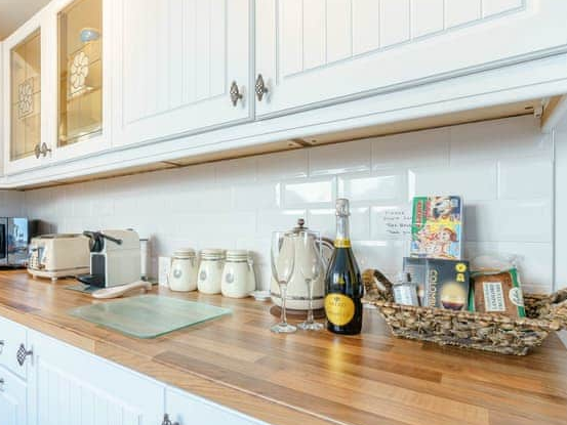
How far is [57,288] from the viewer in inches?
53.3

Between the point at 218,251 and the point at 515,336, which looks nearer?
the point at 515,336

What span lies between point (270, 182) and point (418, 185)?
0.49 m

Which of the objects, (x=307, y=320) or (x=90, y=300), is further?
(x=90, y=300)

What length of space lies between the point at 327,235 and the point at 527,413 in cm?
71

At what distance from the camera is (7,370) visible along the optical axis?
1.05 meters

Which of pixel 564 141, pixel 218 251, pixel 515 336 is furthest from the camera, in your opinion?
pixel 218 251

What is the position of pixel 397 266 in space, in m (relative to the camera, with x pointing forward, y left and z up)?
(0.99, -0.32, -0.15)

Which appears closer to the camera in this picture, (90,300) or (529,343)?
(529,343)

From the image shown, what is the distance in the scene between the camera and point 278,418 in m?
0.49

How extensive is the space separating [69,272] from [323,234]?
1.20 metres

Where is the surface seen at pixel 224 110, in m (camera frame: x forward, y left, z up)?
(0.95, 0.16, 0.27)

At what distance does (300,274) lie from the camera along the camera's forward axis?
38.8 inches

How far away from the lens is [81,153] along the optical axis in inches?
53.2

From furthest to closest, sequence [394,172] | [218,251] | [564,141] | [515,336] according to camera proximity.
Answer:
[218,251] > [394,172] > [564,141] > [515,336]

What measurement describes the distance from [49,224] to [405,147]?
2078 millimetres

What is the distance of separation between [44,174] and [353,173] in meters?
1.40

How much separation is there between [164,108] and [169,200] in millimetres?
517

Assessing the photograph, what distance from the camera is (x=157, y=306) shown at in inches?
41.4

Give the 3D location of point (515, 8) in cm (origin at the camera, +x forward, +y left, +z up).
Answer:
(60, -38, 33)

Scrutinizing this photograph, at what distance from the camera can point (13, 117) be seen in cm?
180

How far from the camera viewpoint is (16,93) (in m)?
1.79

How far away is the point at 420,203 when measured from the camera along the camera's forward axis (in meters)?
0.89
